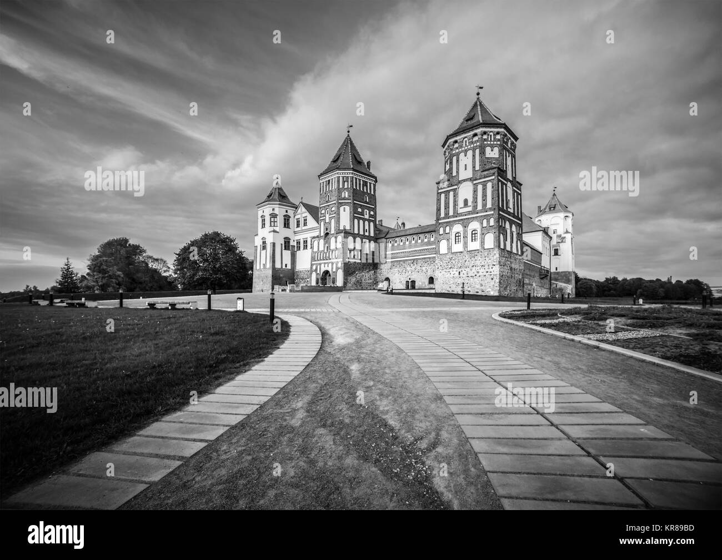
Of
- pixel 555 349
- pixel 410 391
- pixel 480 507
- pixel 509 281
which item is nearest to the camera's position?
pixel 480 507

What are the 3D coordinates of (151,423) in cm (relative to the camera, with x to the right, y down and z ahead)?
(-233, 160, 332)

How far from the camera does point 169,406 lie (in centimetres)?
375

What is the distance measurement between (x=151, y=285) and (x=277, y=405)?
5973 cm

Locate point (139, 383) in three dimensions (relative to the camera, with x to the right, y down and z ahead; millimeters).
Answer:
(-3246, 1515, 4371)

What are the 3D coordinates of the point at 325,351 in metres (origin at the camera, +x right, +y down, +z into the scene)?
(-0.81, 1.62, 6.76)

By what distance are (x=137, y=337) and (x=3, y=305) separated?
22.6 meters

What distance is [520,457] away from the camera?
94.3 inches

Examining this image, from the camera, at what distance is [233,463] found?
248 cm

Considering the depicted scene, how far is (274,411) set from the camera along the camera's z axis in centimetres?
362

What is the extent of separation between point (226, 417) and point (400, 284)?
48.2 metres

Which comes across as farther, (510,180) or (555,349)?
(510,180)

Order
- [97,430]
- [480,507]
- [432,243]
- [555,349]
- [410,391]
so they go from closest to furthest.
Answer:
[480,507] < [97,430] < [410,391] < [555,349] < [432,243]

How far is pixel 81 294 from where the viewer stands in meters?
33.7

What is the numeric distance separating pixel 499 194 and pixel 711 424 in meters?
36.2

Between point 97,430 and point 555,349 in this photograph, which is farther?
point 555,349

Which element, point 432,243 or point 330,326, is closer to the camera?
point 330,326

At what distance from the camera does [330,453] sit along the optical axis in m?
2.67

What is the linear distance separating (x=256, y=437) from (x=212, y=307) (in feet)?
59.1

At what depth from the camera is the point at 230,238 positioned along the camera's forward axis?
56875 mm

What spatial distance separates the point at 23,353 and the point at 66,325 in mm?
4463

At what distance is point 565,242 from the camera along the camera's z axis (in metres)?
62.7

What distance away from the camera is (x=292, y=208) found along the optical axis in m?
56.0
